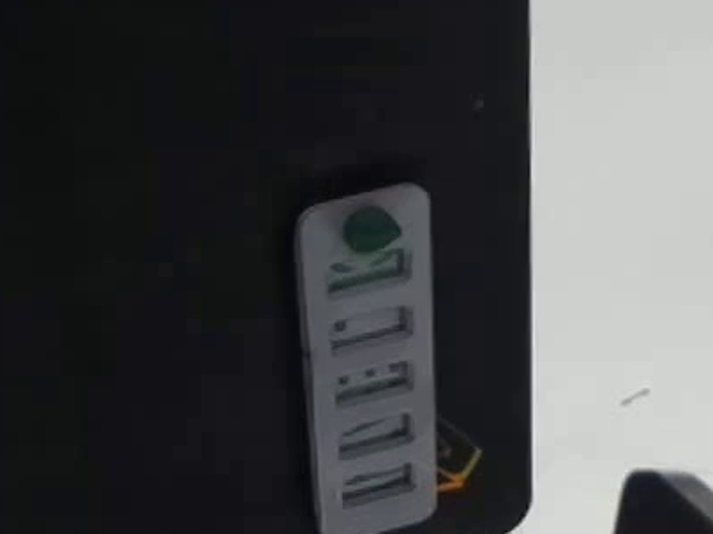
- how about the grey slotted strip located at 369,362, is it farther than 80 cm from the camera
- nope
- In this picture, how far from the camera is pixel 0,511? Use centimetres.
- about 45.7 cm
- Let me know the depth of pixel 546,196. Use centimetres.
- about 49.5 cm
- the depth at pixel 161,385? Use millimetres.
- about 462 mm
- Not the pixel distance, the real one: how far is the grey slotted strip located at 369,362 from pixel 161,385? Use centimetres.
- about 8.1 cm
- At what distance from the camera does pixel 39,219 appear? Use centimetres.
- about 41.8 cm
